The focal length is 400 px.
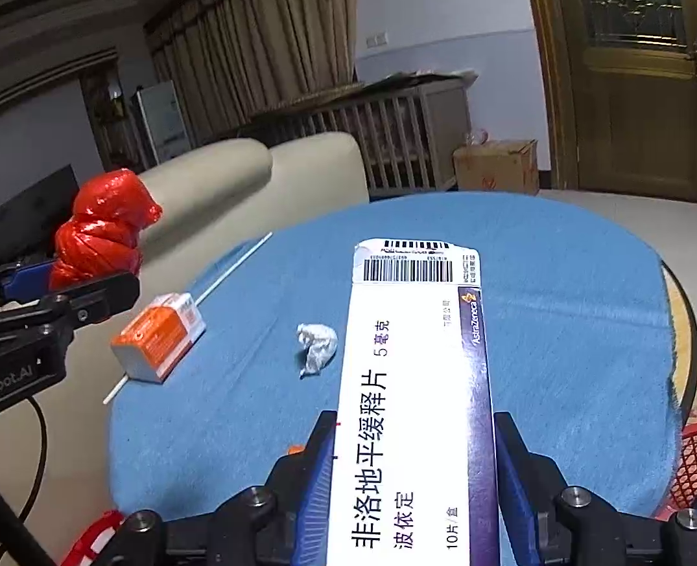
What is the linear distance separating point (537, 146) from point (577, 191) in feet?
1.41

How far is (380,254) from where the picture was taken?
13.6cm

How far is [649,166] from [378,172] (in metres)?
1.84

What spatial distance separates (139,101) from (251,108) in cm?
146.4

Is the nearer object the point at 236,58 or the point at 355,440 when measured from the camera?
the point at 355,440

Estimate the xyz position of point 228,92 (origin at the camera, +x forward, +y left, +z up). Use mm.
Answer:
(3804, 1349, 2039)

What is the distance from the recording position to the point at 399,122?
2195 millimetres

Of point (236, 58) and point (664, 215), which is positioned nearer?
point (664, 215)

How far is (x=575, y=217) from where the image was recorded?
25.18 inches

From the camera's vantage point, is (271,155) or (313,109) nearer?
(271,155)

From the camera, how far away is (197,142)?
14.715 ft

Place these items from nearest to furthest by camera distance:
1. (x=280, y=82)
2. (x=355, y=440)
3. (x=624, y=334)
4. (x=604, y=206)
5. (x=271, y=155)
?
(x=355, y=440), (x=624, y=334), (x=271, y=155), (x=604, y=206), (x=280, y=82)

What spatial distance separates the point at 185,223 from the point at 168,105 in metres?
4.28

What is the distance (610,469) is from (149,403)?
546 millimetres

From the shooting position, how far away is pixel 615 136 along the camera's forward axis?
205.0 centimetres

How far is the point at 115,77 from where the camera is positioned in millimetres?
3876

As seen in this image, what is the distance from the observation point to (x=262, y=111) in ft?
8.69

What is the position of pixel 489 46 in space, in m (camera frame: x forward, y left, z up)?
(2.203, -0.869, 1.613)

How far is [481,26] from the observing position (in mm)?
2152

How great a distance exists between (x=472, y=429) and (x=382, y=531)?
0.04 m

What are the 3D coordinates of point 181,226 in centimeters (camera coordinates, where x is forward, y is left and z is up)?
(80.3, 36.3, 12.5)

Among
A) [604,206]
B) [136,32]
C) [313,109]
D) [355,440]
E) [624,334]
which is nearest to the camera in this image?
[355,440]

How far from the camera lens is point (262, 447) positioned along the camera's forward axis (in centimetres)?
37.1
